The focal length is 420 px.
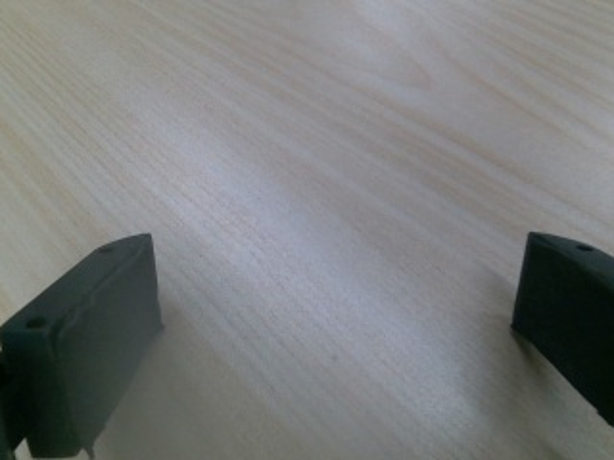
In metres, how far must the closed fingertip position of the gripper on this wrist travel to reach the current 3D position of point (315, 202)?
0.01

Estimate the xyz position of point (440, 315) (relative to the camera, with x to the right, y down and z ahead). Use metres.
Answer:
(0.032, 0.021, 0.101)

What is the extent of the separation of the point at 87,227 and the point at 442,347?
97 millimetres

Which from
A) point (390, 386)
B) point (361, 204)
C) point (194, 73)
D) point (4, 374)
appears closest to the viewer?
point (4, 374)

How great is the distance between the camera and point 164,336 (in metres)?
0.10

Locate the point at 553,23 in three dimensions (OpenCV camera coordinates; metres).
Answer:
(0.089, -0.075, 0.152)

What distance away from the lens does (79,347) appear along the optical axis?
0.195 feet

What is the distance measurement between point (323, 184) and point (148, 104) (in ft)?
0.21

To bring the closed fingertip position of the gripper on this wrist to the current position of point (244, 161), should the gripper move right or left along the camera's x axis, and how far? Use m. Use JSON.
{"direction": "left", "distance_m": 0.025}

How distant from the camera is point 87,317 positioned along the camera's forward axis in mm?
61

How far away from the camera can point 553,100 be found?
0.439ft

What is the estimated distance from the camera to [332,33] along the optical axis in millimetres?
149

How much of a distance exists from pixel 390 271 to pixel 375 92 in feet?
0.20

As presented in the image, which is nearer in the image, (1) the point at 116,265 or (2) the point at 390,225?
(1) the point at 116,265

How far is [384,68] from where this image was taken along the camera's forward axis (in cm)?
14.1

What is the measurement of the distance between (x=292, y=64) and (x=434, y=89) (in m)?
0.05

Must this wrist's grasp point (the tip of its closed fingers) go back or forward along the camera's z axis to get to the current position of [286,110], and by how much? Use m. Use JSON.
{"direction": "forward", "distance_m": 0.019}

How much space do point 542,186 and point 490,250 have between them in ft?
0.09

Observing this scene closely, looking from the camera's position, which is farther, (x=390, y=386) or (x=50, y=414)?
(x=390, y=386)

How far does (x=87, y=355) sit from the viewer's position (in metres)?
0.06

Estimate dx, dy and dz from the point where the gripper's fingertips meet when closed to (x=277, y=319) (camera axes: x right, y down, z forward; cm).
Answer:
(-1.4, 1.5, -1.2)

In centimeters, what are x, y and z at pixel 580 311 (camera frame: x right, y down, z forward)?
(4.7, 1.4, 7.2)

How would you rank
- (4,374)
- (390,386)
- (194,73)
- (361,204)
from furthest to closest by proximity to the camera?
(194,73)
(361,204)
(390,386)
(4,374)

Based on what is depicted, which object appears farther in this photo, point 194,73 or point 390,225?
point 194,73

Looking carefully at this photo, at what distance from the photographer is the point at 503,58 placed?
0.469ft

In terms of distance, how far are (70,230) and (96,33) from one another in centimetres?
8.3

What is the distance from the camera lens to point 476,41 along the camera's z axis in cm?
14.7
